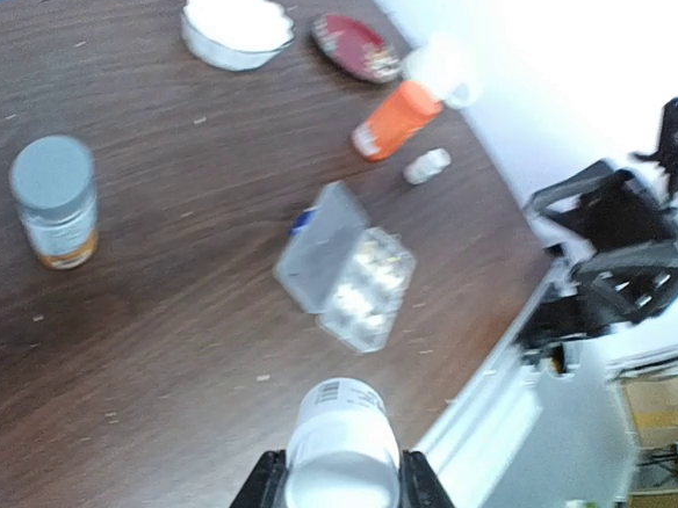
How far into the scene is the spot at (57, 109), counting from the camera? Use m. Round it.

0.30 m

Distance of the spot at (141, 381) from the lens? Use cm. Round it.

27 cm

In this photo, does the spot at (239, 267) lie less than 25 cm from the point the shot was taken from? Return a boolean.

false

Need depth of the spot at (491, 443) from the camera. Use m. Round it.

0.43 m

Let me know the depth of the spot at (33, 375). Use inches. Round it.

9 in

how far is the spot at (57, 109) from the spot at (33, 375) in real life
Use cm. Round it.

25 cm

